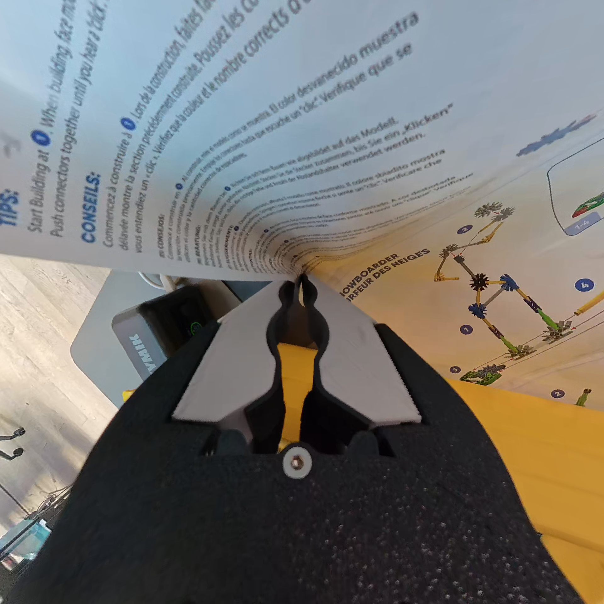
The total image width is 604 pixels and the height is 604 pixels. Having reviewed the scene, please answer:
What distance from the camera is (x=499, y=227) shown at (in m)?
0.145

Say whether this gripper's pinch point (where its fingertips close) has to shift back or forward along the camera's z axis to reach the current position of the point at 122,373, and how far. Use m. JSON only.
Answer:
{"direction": "forward", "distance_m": 0.154}

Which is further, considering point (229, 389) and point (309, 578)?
point (229, 389)

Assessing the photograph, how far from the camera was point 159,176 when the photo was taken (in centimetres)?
6.4

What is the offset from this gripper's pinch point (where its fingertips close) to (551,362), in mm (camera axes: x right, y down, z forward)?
(157, 53, 7)

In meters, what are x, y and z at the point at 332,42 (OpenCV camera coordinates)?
(0.005, -0.044, 0.043)

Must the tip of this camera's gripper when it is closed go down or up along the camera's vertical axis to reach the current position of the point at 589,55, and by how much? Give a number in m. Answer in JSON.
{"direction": "up", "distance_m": 0.039}

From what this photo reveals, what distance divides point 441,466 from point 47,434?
3096mm

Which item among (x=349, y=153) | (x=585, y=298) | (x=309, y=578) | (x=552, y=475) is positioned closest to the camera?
(x=309, y=578)

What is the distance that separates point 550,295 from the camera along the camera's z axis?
0.149 meters

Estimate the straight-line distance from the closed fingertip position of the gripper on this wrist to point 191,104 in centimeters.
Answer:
10.6

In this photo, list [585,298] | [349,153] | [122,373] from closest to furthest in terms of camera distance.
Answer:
[349,153]
[585,298]
[122,373]

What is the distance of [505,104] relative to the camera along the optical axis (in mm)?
61

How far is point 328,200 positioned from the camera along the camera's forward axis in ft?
0.254

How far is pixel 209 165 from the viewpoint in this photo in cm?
6.4

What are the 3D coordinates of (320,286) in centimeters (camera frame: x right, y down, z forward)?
(0.9, -0.7, 11.9)

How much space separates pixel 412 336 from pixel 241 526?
16.7 cm

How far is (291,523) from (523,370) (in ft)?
0.631

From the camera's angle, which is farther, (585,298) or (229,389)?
(585,298)

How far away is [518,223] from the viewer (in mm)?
142

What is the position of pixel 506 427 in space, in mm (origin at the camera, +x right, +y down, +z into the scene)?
(110, 67, 137)

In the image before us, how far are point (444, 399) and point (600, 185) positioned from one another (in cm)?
15.1

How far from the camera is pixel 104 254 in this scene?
0.066 m

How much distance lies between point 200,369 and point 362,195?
7.2 cm

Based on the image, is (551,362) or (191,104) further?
(551,362)

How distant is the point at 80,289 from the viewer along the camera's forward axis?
133.1cm

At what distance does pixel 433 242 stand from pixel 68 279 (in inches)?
69.50
